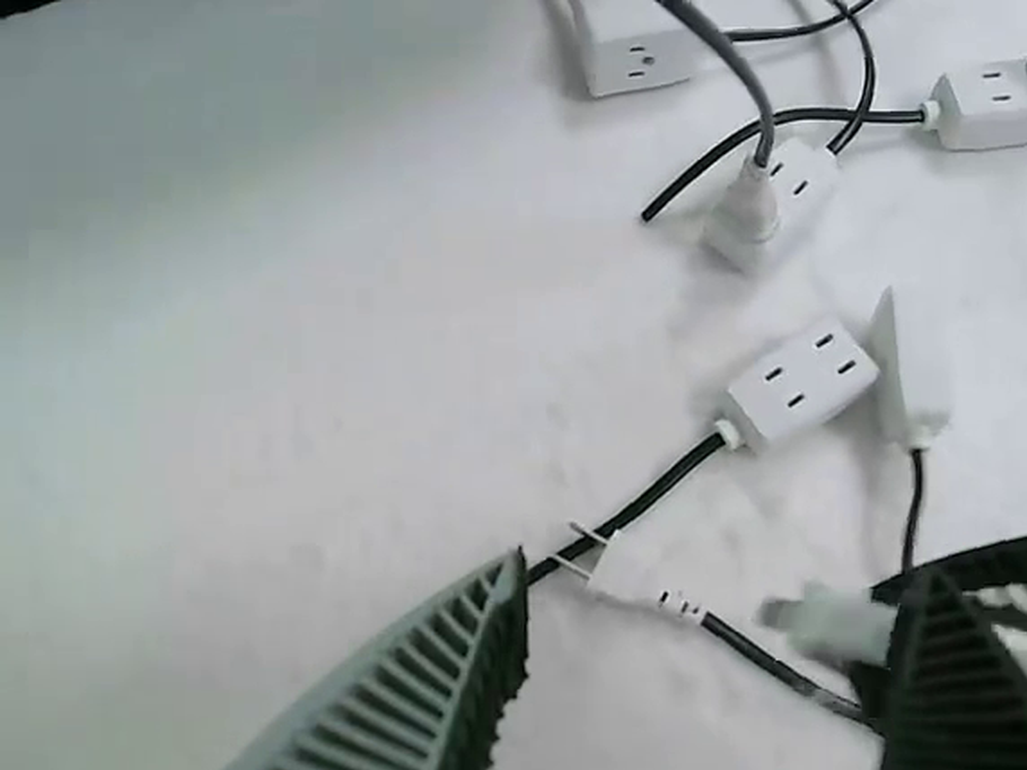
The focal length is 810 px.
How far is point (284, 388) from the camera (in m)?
0.28
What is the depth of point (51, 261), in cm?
29.0
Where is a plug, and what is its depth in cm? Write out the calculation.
Position in the image: (819, 372)
Opposite edges: (737, 426), (856, 347)
Size in pixels = sqrt((856 - 737)**2 + (426 - 347)**2) = 143 px
Real size ~ 4.6 cm
Depth = focal length * real size / size in pixels = 810 * 4.6 / 143 = 26.1 cm
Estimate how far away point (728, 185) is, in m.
0.29
